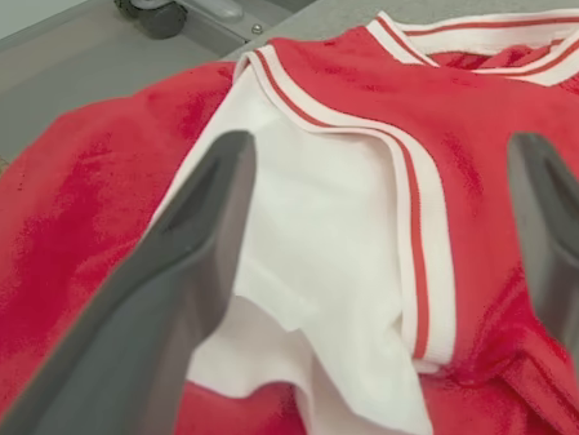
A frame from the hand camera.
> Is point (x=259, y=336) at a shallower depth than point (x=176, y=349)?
No
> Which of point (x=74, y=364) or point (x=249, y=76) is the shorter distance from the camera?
Point (x=74, y=364)
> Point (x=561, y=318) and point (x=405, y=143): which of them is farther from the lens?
Point (x=405, y=143)
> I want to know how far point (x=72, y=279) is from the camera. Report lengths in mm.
209 mm
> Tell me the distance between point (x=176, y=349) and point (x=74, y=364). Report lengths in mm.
12 mm
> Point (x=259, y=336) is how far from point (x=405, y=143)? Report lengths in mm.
87 mm
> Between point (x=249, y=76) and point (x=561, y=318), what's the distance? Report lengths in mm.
185 mm
